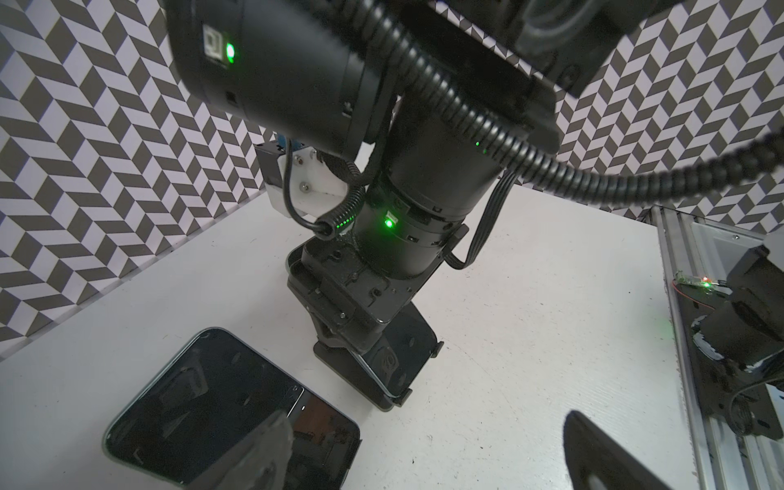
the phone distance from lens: 6.6 inches.
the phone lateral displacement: Left: 4.8 inches.
